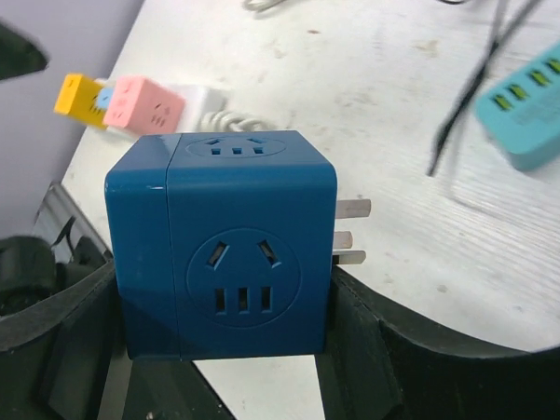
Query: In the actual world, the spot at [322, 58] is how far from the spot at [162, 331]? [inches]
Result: 13.7 inches
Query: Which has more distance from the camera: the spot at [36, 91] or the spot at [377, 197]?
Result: the spot at [36, 91]
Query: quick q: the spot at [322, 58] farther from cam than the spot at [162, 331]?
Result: yep
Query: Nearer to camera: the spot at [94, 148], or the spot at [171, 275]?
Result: the spot at [171, 275]
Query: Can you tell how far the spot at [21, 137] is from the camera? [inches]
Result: 24.8 inches
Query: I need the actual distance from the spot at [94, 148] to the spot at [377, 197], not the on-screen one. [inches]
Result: 19.8 inches
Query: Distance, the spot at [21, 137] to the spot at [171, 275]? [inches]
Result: 26.7 inches
